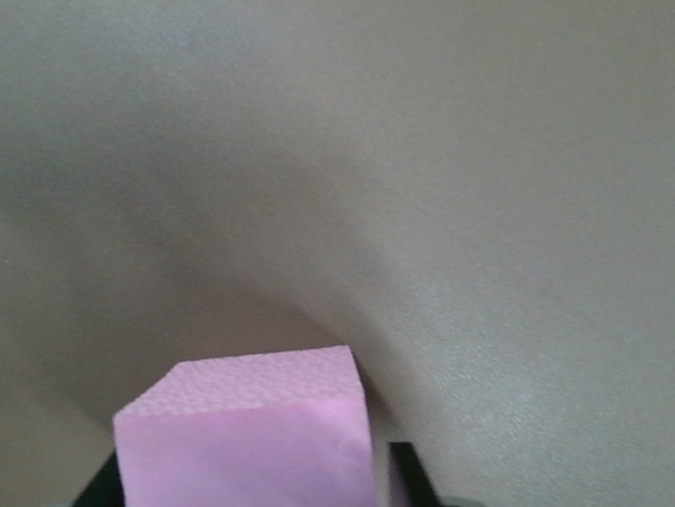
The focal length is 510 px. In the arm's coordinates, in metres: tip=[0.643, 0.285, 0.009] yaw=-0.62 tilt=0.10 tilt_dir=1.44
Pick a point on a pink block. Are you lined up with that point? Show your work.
Pink block: at (253, 474)
Where the gripper would land: (267, 457)
Error right in the image: about 0.002 m
Error up in the image: about 0.015 m (as if seen from straight overhead; perspective puts the point's pixel below the landing spot)
Image right, in the arm's axes = (cos(yaw), sin(yaw)) = (cos(-0.62), sin(-0.62)) = (0.814, -0.581)
Image up, in the arm's axes = (-sin(yaw), cos(yaw)) = (0.581, 0.814)
Move = error right * image right + error up * image up = 0.002 * (0.814, -0.581) + 0.015 * (0.581, 0.814) = (0.010, 0.011) m
Target = tip + move = (0.643, 0.285) + (0.010, 0.011) = (0.653, 0.296) m
Length of the move = sqrt(0.010^2 + 0.011^2) = 0.015 m
Lined up (within 0.02 m)? 0.015 < 0.02, so yes
